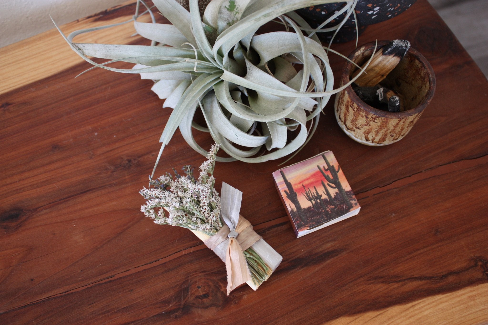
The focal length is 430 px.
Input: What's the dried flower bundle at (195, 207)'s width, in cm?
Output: 6.9cm.
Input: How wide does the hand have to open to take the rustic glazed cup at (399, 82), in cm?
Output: 7.7cm.
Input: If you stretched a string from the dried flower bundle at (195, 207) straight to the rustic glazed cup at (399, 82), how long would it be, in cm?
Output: 20.6cm.
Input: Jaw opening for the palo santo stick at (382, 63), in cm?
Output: 1.9cm.
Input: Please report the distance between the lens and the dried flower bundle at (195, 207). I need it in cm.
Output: 32.3cm.
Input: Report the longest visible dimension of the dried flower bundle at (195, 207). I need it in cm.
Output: 11.1cm.
